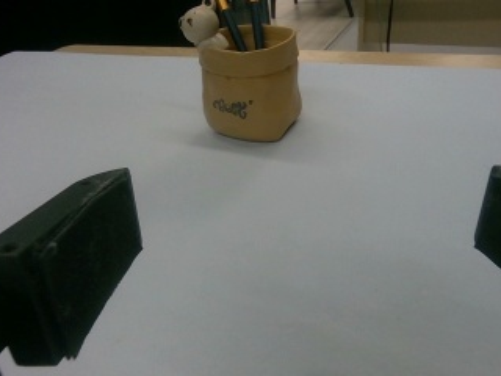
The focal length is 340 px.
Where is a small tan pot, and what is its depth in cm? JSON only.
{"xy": [252, 99], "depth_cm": 26.2}
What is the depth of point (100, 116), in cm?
36.3
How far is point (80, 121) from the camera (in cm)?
36.2
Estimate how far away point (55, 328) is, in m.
0.061
